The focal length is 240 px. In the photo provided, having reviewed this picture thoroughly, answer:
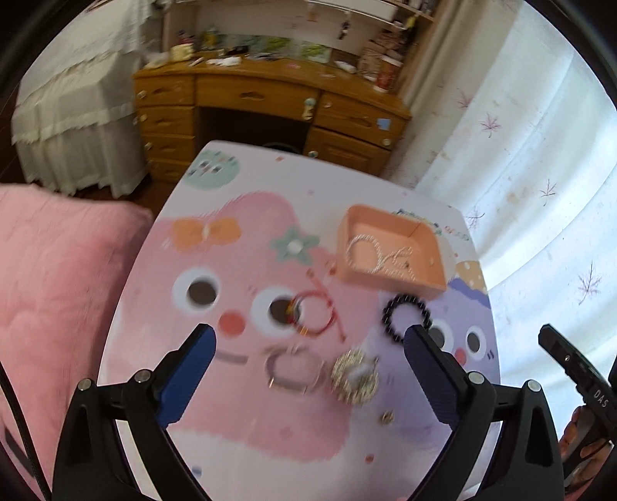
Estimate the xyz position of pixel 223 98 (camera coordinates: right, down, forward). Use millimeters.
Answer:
(-321, -627, 715)

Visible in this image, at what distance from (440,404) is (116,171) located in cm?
142.1

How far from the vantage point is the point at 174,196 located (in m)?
0.36

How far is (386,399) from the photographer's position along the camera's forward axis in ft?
0.87

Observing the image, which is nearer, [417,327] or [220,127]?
[417,327]

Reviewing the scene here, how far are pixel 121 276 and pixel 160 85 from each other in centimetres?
79.8

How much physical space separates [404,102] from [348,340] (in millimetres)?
997

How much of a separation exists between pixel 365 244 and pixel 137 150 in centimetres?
128.0

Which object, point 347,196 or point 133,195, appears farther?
point 133,195

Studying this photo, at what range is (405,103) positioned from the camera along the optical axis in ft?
2.57

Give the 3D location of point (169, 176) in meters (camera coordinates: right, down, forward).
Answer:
(-0.739, -0.459, 1.062)

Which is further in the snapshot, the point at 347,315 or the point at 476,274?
the point at 476,274

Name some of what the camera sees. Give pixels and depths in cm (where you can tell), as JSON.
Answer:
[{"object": "silver ring-shaped bracelet", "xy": [295, 368]}, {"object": "red cord bracelet", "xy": [314, 314]}, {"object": "cartoon-printed desk", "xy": [239, 416], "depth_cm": 22.2}]

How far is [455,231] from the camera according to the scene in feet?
1.59

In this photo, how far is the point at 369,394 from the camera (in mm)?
262

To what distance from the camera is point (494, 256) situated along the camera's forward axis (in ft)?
1.34

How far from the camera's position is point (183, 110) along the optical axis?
0.75m

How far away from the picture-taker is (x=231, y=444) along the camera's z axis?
0.20m
